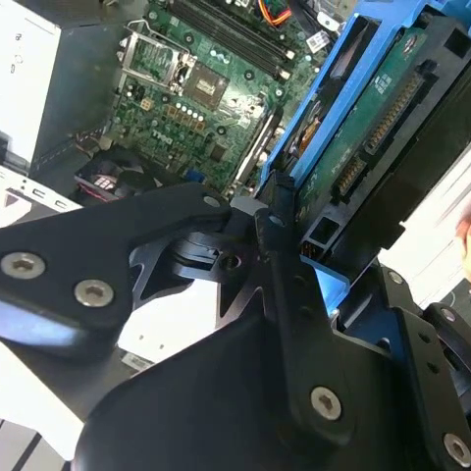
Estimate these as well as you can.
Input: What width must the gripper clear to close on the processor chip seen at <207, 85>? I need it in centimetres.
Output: 4.2 centimetres
